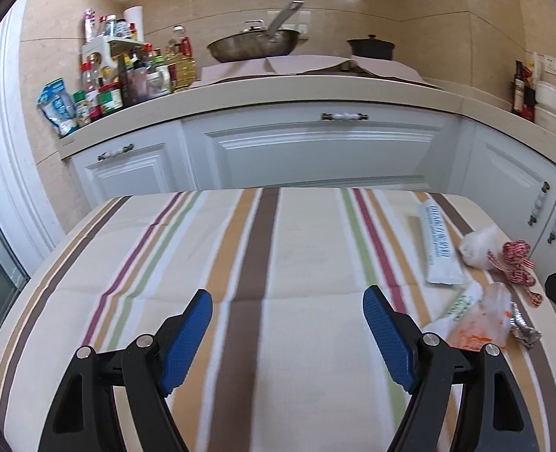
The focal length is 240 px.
**For this image, is the striped worktop at (x=245, y=241) less than 10cm away from the camera? Return a boolean.**
False

**Does point (x=442, y=254) fall at a range of less than 13cm from the camera? Return a boolean.**
False

**What's the z-distance of point (x=361, y=255) from the camera? Give it in cm. A rough figure will do.**
25cm, roughly.

**Could you estimate how far point (x=300, y=369) is from the camera? Give it in cm. A rough figure will do.**
The camera is 15cm from point (x=300, y=369).

**what is distance of point (x=215, y=330) to the camera
Give it in cm. A rough figure will do.**
The depth is 19cm.

**Is point (x=369, y=277) at less than 50cm from the camera? Return a boolean.**
True

